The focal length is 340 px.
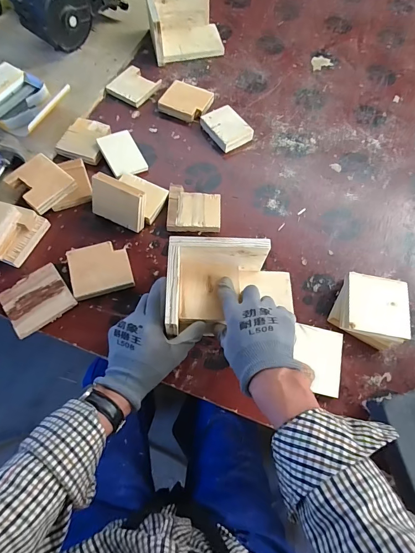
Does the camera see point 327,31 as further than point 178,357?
Yes

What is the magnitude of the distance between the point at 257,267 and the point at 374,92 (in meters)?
0.51

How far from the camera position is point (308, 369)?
486mm

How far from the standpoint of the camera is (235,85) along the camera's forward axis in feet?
2.40

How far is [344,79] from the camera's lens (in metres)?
0.75

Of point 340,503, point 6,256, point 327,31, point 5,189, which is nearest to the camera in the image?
point 340,503

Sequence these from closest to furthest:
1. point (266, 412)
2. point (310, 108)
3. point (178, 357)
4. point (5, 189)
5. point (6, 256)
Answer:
1. point (266, 412)
2. point (178, 357)
3. point (6, 256)
4. point (5, 189)
5. point (310, 108)

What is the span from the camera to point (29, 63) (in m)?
0.74

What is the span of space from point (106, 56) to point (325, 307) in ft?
2.28

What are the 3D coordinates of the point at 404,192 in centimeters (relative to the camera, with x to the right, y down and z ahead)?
(36.5, -15.5, 63.0)

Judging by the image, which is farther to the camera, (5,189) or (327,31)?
(327,31)

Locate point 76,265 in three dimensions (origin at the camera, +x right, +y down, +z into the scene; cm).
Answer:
(-20.2, -1.7, 52.7)

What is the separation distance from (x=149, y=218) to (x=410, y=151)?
1.740ft

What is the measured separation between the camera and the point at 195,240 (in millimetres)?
470

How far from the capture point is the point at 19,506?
0.984 ft

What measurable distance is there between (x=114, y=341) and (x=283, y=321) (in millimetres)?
223

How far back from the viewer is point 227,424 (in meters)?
0.58

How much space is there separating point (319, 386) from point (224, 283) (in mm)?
198

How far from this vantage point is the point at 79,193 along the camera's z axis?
1.956 feet

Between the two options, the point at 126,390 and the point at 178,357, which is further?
the point at 178,357

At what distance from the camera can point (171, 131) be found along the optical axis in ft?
2.23

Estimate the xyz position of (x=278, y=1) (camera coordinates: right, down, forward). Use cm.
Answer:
(17.6, -68.2, 84.4)

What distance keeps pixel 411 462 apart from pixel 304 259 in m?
0.31
